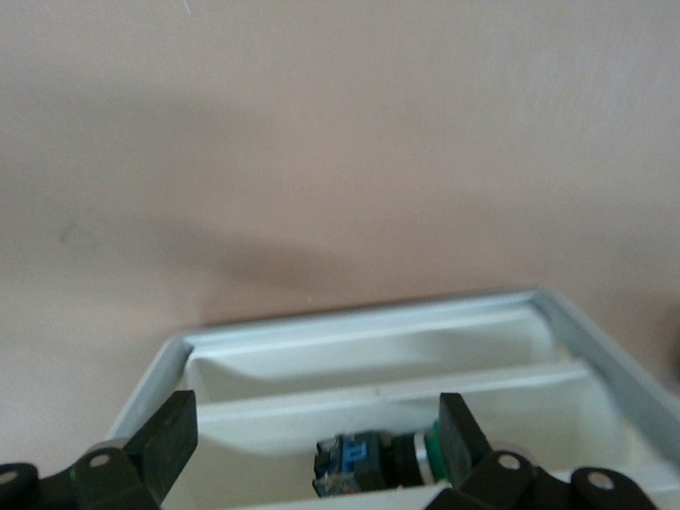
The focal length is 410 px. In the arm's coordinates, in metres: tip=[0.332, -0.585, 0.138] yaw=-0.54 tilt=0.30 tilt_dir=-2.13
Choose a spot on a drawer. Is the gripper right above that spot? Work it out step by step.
Drawer: pixel (372, 367)
Spot straight below the gripper: (329, 268)
Offset right in the picture: about 0.030 m
Offset up in the picture: about -0.068 m
Picture right, in the arm's axes = (cos(yaw), sin(yaw)) = (cos(-0.54), sin(-0.54)) = (0.858, -0.514)
Picture up, in the arm's axes = (-sin(yaw), cos(yaw)) = (0.514, 0.858)
Move = offset right * picture right + offset up * picture up = 0.030 * (0.858, -0.514) + (-0.068) * (0.514, 0.858) = (-0.009, -0.074) m
Target = tip + move = (0.332, -0.585) + (-0.009, -0.074) = (0.323, -0.659) m
Length of the move = sqrt((-0.009)^2 + (-0.074)^2) = 0.075 m
Lined up (within 0.02 m)? 0.075 >= 0.02, so no
